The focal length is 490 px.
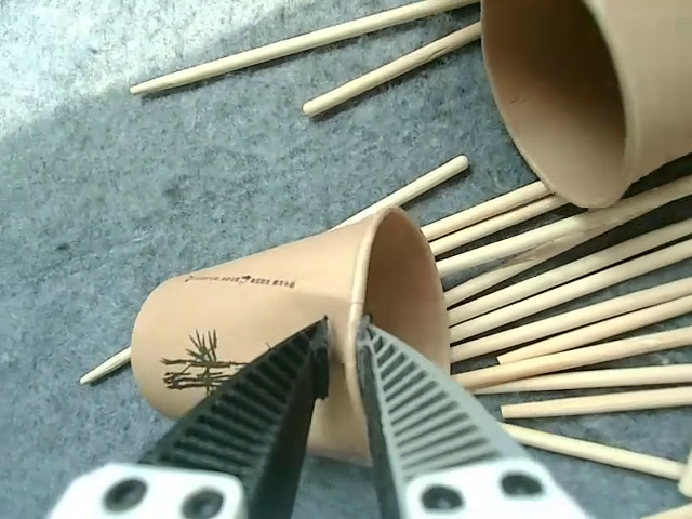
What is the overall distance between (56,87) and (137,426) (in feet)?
0.531

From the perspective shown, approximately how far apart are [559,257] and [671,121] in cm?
6.8

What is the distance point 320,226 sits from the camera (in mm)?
199

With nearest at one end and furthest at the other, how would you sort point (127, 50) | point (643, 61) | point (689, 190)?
point (643, 61)
point (689, 190)
point (127, 50)

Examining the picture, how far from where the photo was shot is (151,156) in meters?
0.218

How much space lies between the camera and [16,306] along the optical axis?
0.233 metres

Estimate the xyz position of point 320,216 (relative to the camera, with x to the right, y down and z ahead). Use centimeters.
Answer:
(-1.0, -1.7, 19.9)

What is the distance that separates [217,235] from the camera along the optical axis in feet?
0.687

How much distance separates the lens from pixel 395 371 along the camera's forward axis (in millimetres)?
108

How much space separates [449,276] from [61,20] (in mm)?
217

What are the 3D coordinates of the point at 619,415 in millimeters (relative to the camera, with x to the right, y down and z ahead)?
(96, 55, 171)

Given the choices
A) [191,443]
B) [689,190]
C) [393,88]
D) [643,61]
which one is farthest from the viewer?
[393,88]

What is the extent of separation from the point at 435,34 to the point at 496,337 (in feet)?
0.388

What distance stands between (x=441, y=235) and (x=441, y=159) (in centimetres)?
2.9

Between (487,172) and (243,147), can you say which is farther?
(243,147)

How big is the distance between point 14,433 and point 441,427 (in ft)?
0.753

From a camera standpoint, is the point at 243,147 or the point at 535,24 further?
the point at 243,147

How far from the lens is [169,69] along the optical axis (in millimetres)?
217

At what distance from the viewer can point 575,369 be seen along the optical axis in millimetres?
176

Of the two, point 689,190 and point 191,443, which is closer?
point 191,443

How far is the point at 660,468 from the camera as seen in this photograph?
0.164 metres

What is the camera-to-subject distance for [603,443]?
17.2 centimetres

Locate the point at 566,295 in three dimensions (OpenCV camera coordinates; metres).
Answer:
(0.078, 0.013, 0.173)
